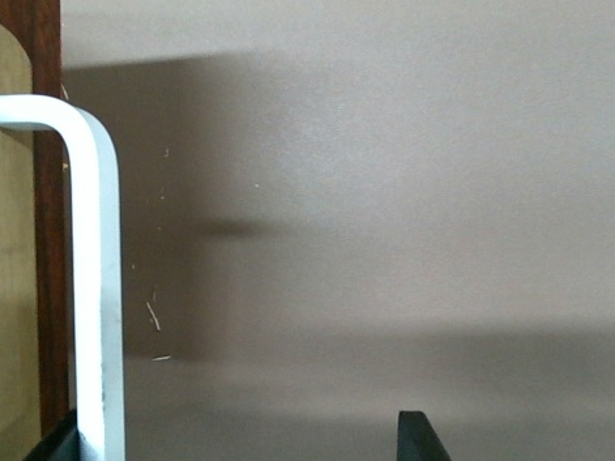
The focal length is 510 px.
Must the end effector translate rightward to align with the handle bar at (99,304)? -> No.
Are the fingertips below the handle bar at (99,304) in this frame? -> Yes.
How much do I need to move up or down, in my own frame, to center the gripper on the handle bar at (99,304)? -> I'd say 1.8 in up.
